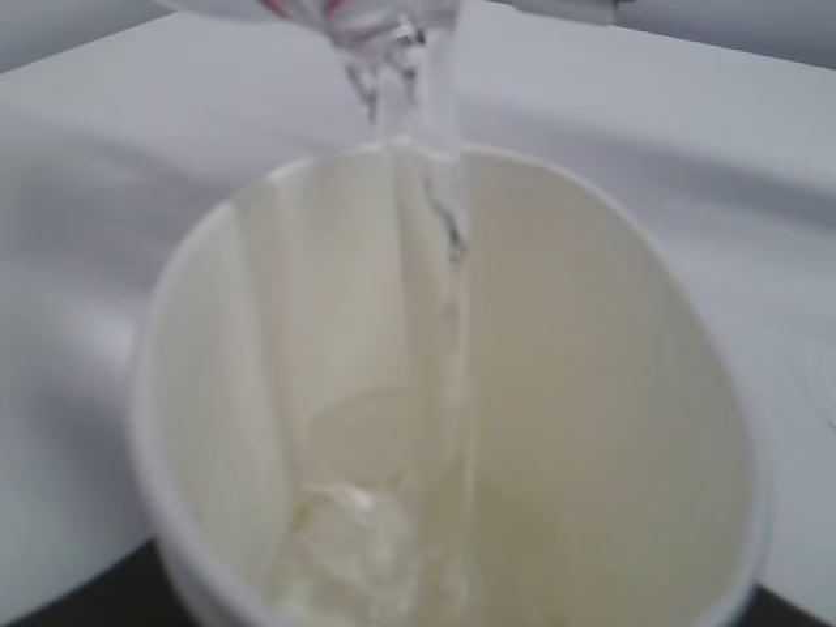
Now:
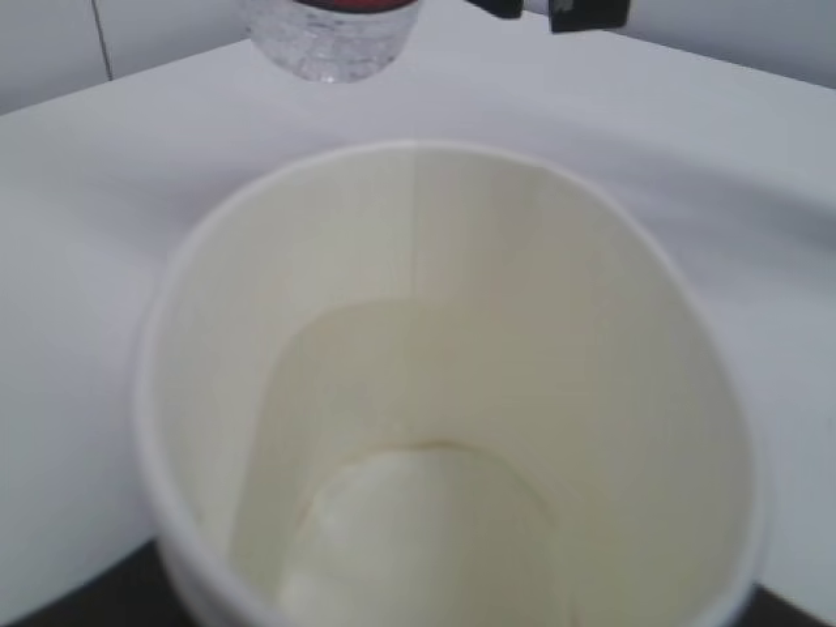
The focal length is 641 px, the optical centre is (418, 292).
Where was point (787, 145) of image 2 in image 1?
[671, 103]
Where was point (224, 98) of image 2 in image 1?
[97, 93]
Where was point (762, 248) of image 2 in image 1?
[648, 205]
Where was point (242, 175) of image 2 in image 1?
[118, 173]
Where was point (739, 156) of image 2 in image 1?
[627, 117]
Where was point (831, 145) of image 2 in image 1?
[713, 100]
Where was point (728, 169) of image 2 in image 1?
[616, 130]
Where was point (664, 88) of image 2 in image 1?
[554, 55]
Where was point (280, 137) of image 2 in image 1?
[160, 130]
